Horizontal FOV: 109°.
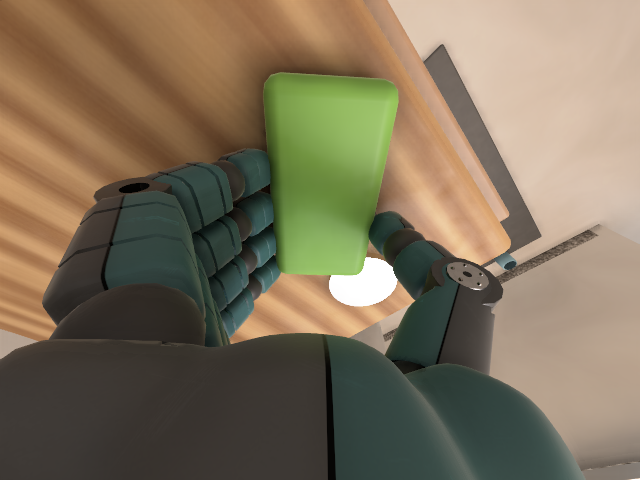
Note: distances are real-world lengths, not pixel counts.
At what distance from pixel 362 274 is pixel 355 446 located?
7.99 inches

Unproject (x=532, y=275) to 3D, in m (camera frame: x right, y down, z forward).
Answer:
(1.232, 0.206, 1.321)

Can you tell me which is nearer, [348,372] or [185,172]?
[348,372]

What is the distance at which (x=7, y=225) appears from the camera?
194 millimetres

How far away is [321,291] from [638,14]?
4.749ft

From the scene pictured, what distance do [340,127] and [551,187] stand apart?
151.3cm

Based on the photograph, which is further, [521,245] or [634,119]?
[521,245]

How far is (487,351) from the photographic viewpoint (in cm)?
8.5

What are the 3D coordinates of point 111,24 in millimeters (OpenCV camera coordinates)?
(-114, -118, 124)

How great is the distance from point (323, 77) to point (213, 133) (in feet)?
0.28

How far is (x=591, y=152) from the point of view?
1.03 metres

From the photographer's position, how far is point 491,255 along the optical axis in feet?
0.72

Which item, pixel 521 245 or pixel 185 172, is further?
pixel 521 245

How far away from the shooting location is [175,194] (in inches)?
3.59

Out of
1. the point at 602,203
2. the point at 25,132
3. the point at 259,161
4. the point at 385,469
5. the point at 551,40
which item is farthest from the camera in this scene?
the point at 602,203

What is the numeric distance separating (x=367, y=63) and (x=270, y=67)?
2.28 inches

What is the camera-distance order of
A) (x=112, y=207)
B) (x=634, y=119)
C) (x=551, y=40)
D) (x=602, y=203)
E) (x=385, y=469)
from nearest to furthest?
(x=385, y=469) < (x=112, y=207) < (x=551, y=40) < (x=634, y=119) < (x=602, y=203)

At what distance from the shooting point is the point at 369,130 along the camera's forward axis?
12.6cm

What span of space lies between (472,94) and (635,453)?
1.41 metres

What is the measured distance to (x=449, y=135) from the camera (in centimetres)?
19.6

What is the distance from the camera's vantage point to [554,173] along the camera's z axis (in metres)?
1.08

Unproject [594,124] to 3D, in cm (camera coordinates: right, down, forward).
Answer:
(115.7, -48.7, 96.1)

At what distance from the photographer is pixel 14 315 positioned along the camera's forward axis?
26.1 cm
